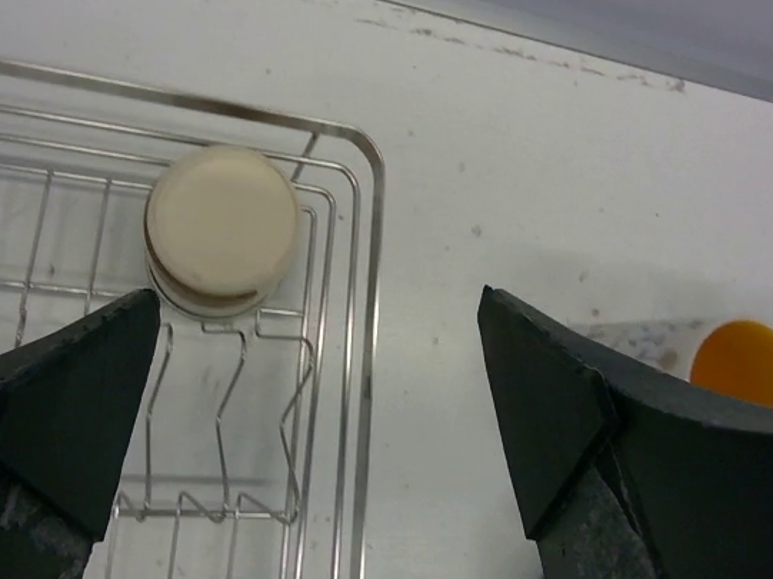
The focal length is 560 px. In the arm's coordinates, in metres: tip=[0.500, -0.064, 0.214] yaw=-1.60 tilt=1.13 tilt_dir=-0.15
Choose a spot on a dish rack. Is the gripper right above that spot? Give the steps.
Dish rack: pixel (19, 167)
Going straight down, the gripper lands at: (240, 366)
Gap right in the image ~ -0.132 m
Gap up in the image ~ 0.108 m
Image right, in the arm's axes = (cos(yaw), sin(yaw)) = (cos(-1.60), sin(-1.60)) = (-0.029, -1.000)
Image up, in the arm's axes = (-sin(yaw), cos(yaw)) = (1.000, -0.029)
Move = gap right * image right + gap up * image up = -0.132 * (-0.029, -1.000) + 0.108 * (1.000, -0.029) = (0.112, 0.129) m
Goal = tip + move = (0.500, -0.064) + (0.112, 0.129) = (0.612, 0.065) m
Length of the move = sqrt(0.112**2 + 0.129**2) = 0.171 m
Lined up (within 0.02 m)? 0.171 >= 0.02, so no
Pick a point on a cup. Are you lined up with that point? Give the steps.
Cup: pixel (737, 358)
Going straight down, the gripper lands at: (240, 366)
Gap right in the image ~ 0.261 m
Gap up in the image ~ 0.004 m
Image right, in the arm's axes = (cos(yaw), sin(yaw)) = (cos(-1.60), sin(-1.60)) = (-0.029, -1.000)
Image up, in the arm's axes = (-sin(yaw), cos(yaw)) = (1.000, -0.029)
Move = gap right * image right + gap up * image up = 0.261 * (-0.029, -1.000) + 0.004 * (1.000, -0.029) = (-0.004, -0.261) m
Goal = tip + move = (0.500, -0.064) + (-0.004, -0.261) = (0.496, -0.325) m
Length of the move = sqrt((-0.004)**2 + (-0.261)**2) = 0.261 m
Lined up (within 0.02 m)? 0.261 >= 0.02, so no
